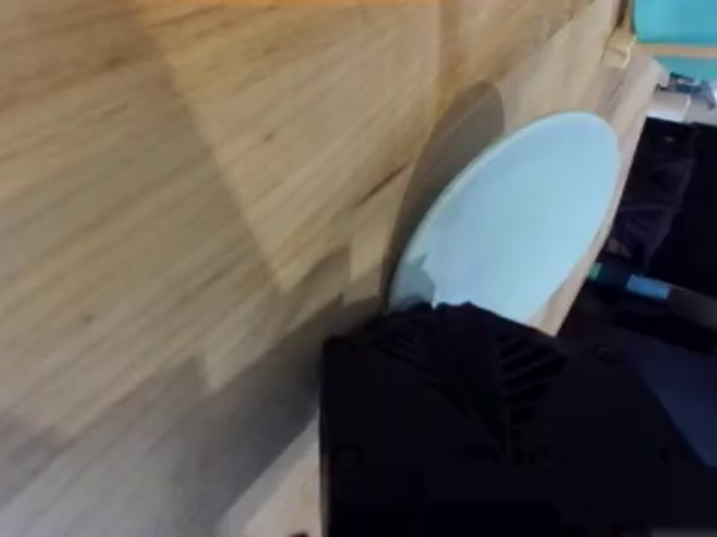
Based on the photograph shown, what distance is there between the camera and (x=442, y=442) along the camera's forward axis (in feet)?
0.432

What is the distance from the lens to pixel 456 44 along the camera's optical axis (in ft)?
0.583

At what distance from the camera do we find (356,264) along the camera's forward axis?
16.5cm

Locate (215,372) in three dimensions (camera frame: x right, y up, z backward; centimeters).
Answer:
(-3.2, -2.4, -12.1)

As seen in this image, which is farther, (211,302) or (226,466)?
(226,466)

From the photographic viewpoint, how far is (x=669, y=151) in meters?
1.514

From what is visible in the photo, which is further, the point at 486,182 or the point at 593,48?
the point at 593,48

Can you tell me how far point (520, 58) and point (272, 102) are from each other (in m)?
0.164

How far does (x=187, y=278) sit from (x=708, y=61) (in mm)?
409

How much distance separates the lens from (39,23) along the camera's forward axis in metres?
0.066

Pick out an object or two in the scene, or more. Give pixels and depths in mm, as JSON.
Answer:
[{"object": "plate", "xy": [513, 217], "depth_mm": 202}]

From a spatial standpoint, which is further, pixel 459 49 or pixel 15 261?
pixel 459 49

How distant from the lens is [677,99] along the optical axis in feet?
6.606

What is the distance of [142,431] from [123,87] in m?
0.066

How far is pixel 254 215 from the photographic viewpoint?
0.115 meters

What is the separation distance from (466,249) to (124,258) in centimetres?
13.3

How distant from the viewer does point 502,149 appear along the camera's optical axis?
0.179m

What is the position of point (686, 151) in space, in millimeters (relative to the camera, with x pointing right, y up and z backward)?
(841, 302, -1497)
